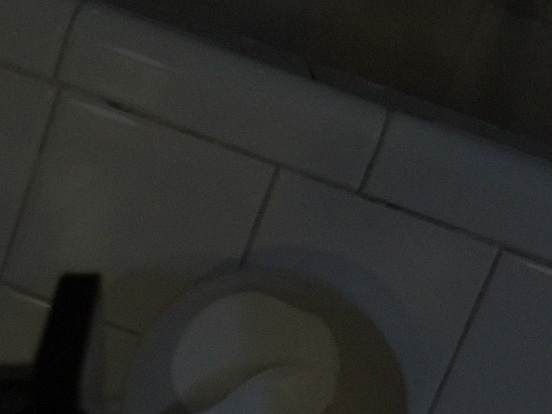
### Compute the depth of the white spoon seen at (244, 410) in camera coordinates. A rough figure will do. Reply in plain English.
Looks like 18 inches.

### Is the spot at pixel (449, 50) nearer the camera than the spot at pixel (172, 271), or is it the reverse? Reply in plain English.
The spot at pixel (172, 271) is in front.

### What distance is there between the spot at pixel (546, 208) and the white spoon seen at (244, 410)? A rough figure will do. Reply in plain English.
I'd say 7 inches.

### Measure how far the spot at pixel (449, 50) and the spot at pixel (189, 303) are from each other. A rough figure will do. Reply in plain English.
Around 40 inches, point to point.

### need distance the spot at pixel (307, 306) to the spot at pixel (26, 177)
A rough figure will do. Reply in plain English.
roughly 6 inches

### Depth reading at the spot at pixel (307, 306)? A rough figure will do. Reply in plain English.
Around 18 inches.

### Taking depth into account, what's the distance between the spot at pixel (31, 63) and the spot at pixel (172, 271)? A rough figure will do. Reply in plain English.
Roughly 5 inches.

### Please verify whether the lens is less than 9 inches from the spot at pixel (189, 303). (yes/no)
no

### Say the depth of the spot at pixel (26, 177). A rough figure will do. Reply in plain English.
Around 18 inches.

